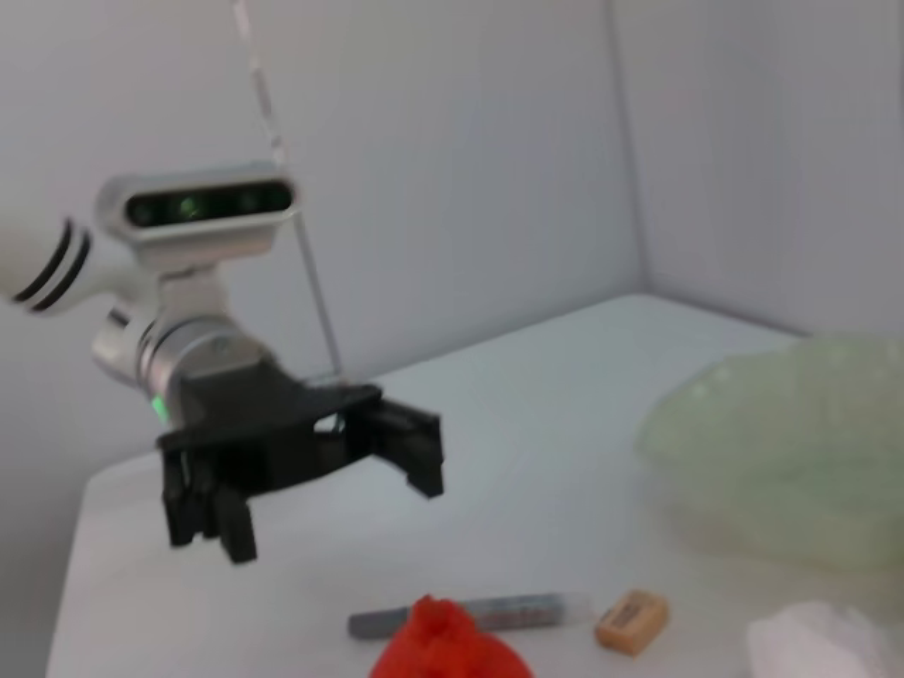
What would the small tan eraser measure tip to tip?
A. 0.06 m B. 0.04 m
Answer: B. 0.04 m
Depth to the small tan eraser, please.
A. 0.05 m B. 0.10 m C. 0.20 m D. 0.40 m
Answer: D. 0.40 m
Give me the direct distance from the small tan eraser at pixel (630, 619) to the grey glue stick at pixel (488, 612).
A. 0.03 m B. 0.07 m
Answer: B. 0.07 m
